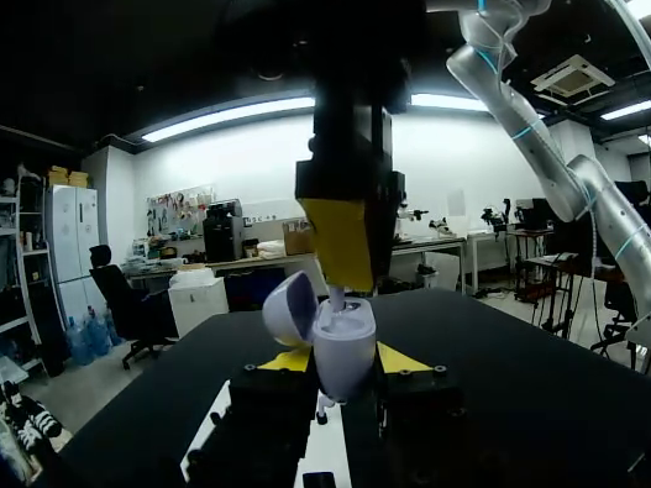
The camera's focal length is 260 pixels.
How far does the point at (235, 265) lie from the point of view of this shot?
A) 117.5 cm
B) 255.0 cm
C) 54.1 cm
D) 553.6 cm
B)

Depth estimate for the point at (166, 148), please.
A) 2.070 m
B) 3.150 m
B)

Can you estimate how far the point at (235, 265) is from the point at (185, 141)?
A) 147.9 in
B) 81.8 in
B)

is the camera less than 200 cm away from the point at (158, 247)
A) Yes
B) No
B)

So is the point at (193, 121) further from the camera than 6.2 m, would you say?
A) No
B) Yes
A)

